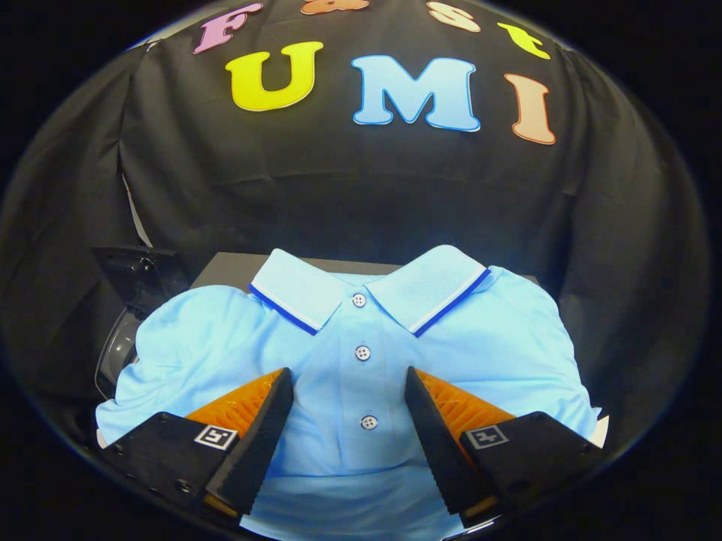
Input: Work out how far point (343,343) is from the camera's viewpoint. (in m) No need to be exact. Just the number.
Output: 0.14
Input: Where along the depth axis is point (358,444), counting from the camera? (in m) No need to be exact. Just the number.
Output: 0.10
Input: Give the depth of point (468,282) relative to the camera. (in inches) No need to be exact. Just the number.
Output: 6
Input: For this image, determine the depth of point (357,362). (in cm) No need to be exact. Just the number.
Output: 13
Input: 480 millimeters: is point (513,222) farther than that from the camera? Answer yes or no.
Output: Yes
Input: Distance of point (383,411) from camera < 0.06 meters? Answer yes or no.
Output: No
